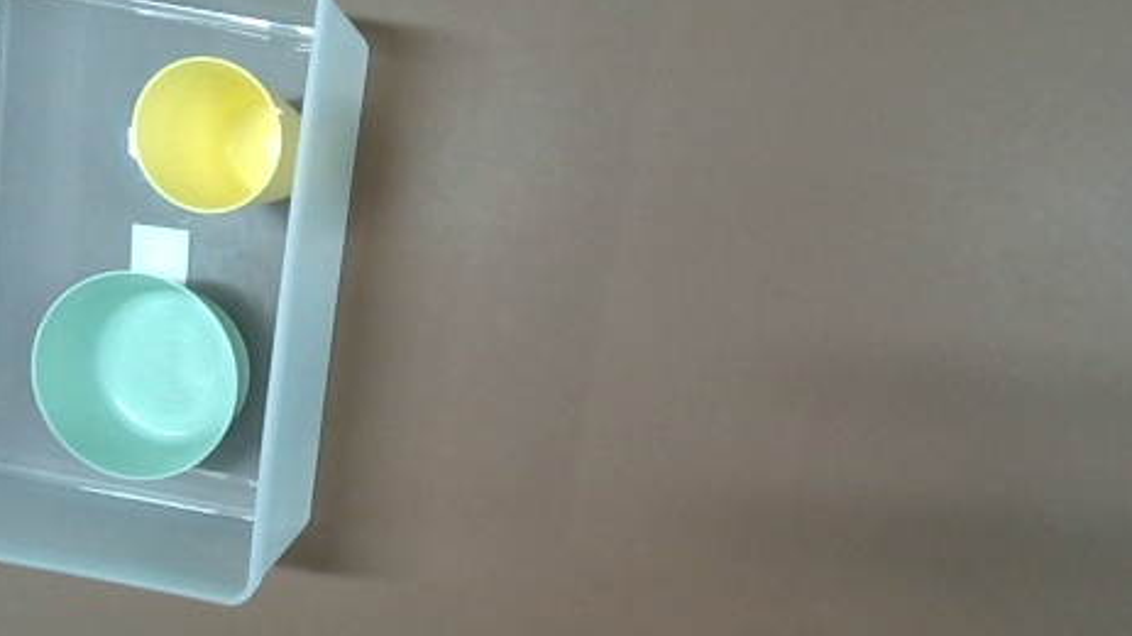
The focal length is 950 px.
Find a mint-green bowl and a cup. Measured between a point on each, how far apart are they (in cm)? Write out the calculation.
Mint-green bowl: at (138, 358), depth ≈ 57.9 cm
Cup: at (213, 143), depth ≈ 54.2 cm
Difference in the image plane ≈ 13.8 cm
Depth difference = 57.9 - 54.2 = 3.7 cm
Distance = sqrt(difference in the image plane^2 + depth difference^2) = sqrt(13.8^2 + 3.7^2) = 14.3 cm
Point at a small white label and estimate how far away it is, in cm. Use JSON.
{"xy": [160, 248], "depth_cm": 57.2}
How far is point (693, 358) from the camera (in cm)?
56.7
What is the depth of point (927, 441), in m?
0.569
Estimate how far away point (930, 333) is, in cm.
56.0
